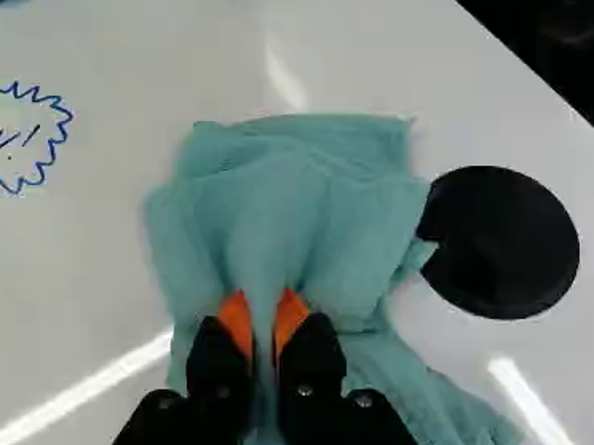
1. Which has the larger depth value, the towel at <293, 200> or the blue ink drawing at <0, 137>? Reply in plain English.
Comparing the blue ink drawing at <0, 137> and the towel at <293, 200>, the more distant object is the blue ink drawing.
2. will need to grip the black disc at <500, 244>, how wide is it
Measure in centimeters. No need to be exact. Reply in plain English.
Measured across, the black disc at <500, 244> comes to 8 cm.
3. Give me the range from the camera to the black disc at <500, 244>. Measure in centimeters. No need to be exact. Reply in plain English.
Along the camera's viewing axis, the black disc at <500, 244> is 21 cm out.
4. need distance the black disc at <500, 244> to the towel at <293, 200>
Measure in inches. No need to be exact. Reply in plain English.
The real-world distance between the black disc at <500, 244> and the towel at <293, 200> is approximately 5 in.
